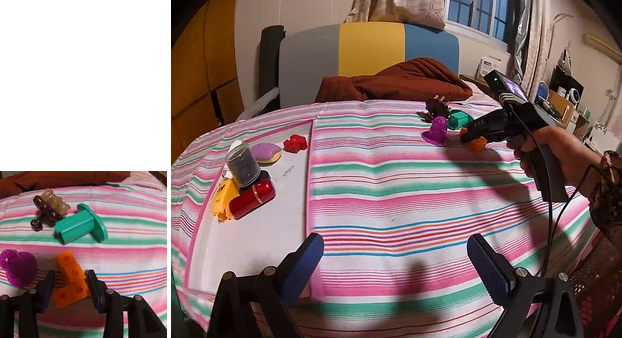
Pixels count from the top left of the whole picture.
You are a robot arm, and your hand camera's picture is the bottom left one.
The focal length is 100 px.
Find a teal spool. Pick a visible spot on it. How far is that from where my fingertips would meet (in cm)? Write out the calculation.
Where the fingertips would meet: at (71, 273), depth: about 12.9 cm
Teal spool: at (81, 224), depth: about 12.8 cm
Ahead = object depth - fingertip depth = 12.8 - 12.9 = -0.1 cm
Right of the fingertips: about 1.2 cm
Down from the fingertips: about -6.4 cm
Straight-line distance = sqrt(ahead^2 + right^2 + down^2) = sqrt((-0.1)^2 + 1.2^2 + (-6.4)^2) = 6.5 cm
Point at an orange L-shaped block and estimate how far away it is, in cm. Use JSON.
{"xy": [71, 280], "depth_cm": 10.0}
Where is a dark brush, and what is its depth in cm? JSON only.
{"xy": [49, 208], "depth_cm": 12.7}
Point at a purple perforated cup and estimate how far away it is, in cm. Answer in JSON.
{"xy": [16, 267], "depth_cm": 10.5}
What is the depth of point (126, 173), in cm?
16.6
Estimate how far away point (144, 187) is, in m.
0.223
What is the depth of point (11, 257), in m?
0.101
